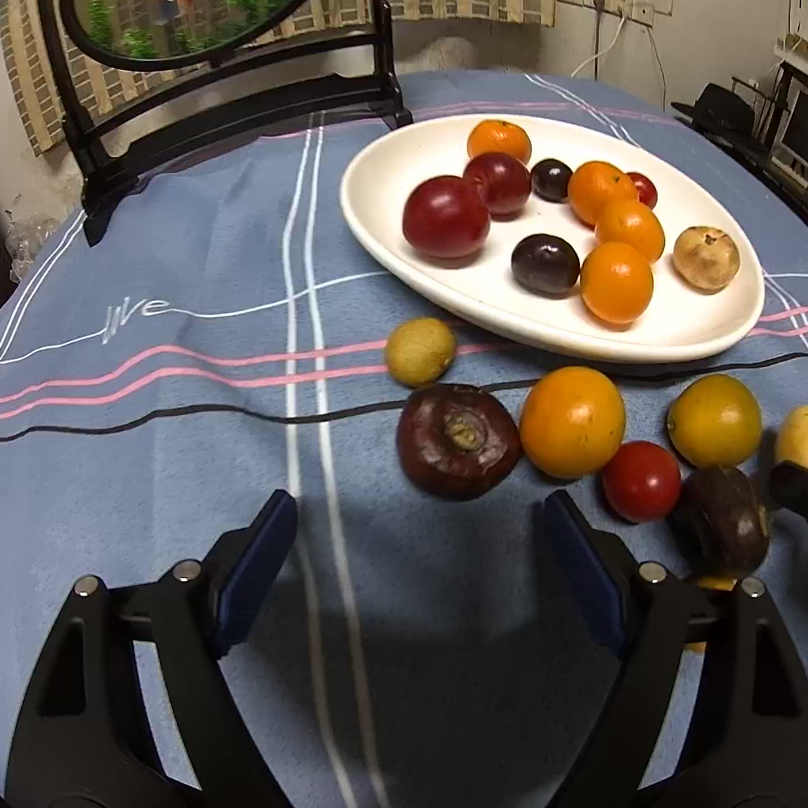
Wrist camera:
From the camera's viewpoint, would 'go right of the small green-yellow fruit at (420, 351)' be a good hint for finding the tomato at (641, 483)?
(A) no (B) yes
(B) yes
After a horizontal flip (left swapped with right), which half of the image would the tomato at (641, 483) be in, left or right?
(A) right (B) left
(B) left
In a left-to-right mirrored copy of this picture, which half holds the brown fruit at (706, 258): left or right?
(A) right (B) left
(B) left
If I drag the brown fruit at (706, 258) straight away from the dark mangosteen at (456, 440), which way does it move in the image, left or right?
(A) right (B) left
(A) right
